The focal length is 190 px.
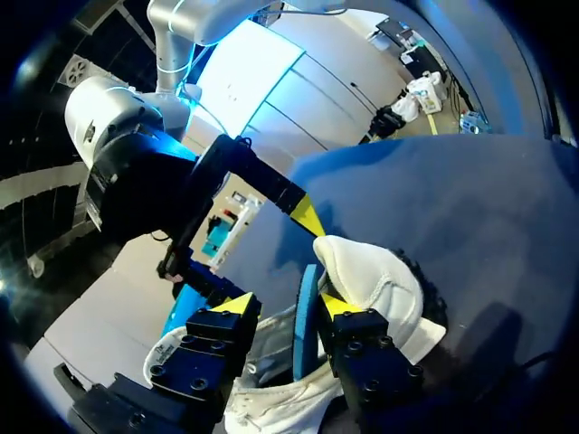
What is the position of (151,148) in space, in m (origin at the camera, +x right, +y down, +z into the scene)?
(-0.079, -0.042, 0.084)

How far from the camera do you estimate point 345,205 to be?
0.339m

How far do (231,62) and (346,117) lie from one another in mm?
1403

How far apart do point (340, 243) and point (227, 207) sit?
2.096 m

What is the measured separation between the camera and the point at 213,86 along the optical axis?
126.5 centimetres

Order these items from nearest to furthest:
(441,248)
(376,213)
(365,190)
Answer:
(441,248), (376,213), (365,190)

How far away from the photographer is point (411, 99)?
1434 mm

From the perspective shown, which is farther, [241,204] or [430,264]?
[241,204]

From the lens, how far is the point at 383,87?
1.788 metres

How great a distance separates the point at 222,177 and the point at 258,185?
0.028 meters

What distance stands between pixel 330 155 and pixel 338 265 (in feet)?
1.773

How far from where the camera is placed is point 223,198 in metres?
2.034

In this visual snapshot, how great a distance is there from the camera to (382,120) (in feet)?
5.840

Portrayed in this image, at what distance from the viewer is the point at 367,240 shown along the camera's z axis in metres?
0.243

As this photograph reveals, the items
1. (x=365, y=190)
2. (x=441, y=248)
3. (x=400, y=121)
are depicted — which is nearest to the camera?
(x=441, y=248)

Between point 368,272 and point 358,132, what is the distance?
2.359 meters

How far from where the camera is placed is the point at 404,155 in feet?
0.862

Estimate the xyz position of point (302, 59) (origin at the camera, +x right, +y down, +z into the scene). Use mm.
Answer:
(167, -1863, 1605)

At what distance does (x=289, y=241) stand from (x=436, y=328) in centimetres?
37.4

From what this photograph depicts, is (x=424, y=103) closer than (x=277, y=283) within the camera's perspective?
No

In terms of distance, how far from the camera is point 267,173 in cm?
13.6

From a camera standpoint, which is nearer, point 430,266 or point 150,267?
point 430,266

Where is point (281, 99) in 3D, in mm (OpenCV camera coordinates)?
(-67, -1320, 1760)
